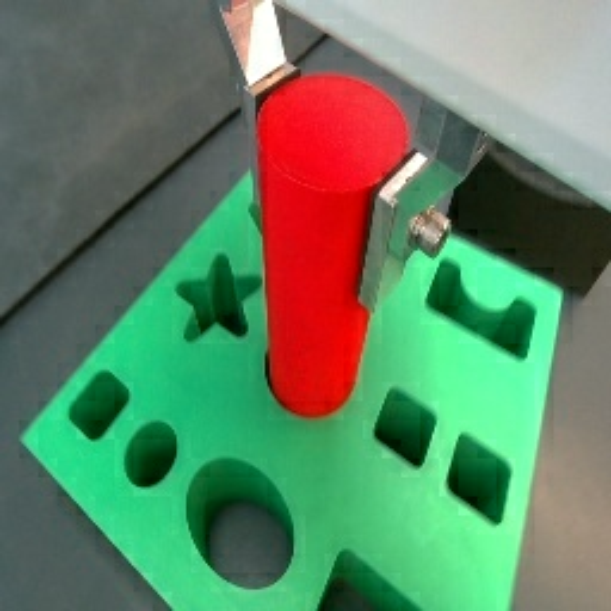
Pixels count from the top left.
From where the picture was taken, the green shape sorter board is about 179 millimetres away.
